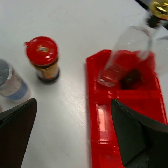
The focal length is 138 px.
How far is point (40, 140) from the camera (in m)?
0.350
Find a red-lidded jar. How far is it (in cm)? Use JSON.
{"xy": [42, 57], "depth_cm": 27.1}
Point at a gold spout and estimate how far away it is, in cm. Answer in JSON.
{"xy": [164, 9], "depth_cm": 16.7}
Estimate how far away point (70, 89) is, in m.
0.398
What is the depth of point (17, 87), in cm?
28.2
